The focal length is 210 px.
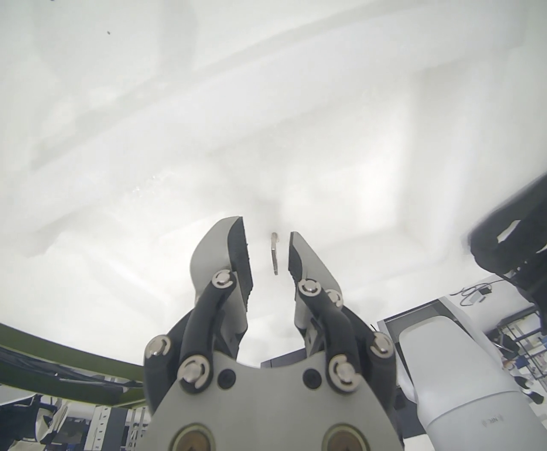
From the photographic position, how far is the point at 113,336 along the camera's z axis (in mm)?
265

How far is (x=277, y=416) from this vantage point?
0.161 ft

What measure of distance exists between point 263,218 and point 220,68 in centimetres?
9.0

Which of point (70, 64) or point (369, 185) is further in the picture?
point (369, 185)

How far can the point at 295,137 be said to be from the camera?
4.45 inches

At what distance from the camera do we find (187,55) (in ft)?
0.300

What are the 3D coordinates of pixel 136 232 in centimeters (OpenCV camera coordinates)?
(-9.3, -0.1, 14.0)

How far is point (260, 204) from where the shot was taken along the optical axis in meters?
0.140

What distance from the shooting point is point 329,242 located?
172 millimetres

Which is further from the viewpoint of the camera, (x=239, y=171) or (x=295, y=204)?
(x=295, y=204)

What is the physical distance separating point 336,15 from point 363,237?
14.4 cm

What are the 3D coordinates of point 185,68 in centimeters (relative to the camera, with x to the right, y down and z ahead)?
(-4.1, -8.0, 9.4)

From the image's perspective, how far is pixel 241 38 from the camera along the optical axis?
0.293 ft

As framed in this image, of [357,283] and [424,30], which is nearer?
[424,30]

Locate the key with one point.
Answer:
(274, 253)

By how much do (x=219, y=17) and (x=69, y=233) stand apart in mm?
157

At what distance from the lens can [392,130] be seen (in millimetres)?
117

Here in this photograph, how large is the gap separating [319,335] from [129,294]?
20.0 cm
